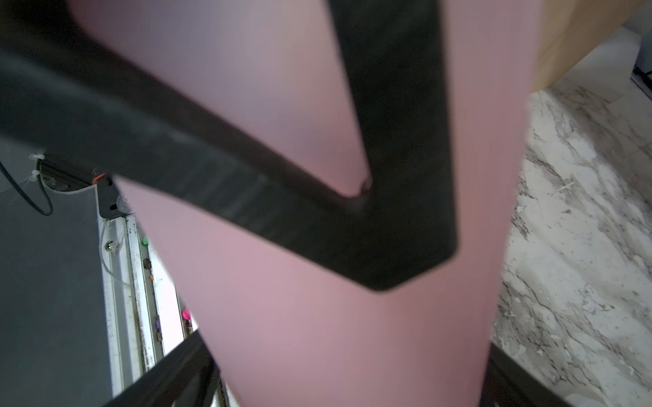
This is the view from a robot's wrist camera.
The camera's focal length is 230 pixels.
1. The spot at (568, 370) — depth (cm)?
24.1 cm
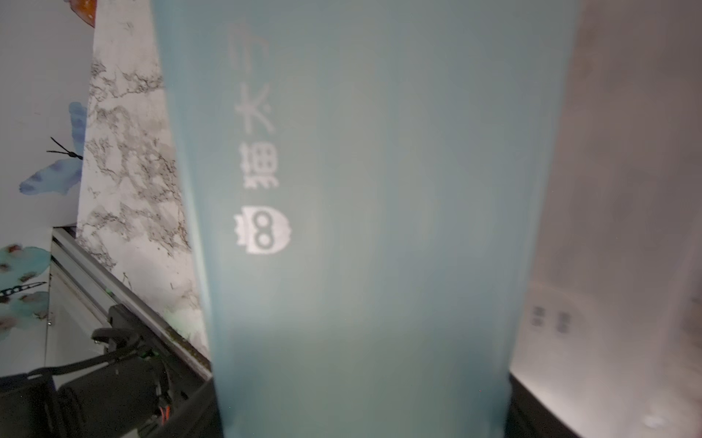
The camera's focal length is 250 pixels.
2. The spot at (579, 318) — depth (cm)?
12.0 cm
